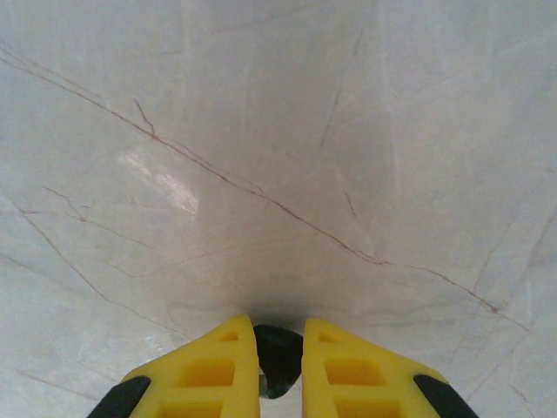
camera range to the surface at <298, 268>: 8.6 centimeters
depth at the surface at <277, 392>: 10.1 centimeters
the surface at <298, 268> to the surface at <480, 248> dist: 4.4 centimeters
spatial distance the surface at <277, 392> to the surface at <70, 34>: 10.2 centimeters
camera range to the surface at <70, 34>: 6.1 centimeters
